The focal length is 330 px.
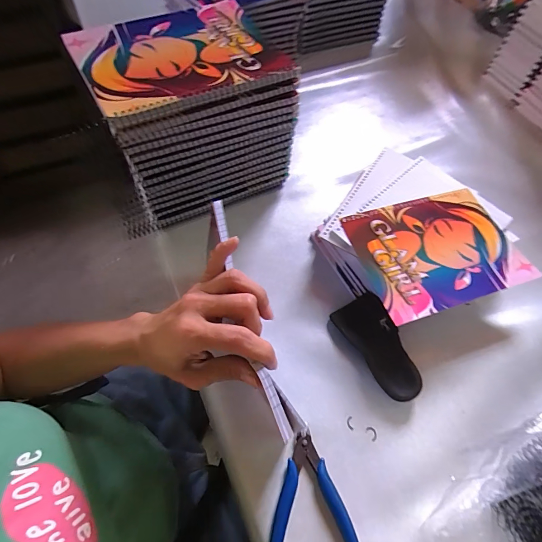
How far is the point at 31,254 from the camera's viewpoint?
129.1 cm

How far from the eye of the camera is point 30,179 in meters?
1.314

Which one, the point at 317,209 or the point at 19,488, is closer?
the point at 19,488

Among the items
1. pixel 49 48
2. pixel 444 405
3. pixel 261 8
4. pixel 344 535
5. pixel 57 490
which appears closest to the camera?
pixel 57 490

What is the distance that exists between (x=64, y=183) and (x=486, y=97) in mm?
1467

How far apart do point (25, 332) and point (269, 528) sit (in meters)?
0.296

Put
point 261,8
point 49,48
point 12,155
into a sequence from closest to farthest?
1. point 261,8
2. point 49,48
3. point 12,155

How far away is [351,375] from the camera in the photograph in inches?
14.55

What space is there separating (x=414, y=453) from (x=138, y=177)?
16.06 inches

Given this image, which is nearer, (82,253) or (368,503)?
(368,503)

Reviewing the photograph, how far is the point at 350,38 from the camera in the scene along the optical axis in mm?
683

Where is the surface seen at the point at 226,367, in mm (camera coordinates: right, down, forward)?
(-33, 70, 240)

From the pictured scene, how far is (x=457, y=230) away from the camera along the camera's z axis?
1.358 feet

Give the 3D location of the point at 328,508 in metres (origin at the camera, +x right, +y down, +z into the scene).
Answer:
(0.054, 0.224, 0.312)

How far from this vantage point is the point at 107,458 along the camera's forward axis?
0.356 meters

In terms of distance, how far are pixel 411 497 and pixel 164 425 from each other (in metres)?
0.325

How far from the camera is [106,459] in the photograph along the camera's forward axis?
353 mm

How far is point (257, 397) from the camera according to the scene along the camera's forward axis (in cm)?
34.6

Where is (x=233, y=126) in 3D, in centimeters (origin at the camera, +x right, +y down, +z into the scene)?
(-4.1, -15.7, 35.4)

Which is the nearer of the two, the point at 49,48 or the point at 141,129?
the point at 141,129

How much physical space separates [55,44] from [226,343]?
1.359m

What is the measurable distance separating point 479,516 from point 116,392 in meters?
0.441

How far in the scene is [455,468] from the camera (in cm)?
32.7
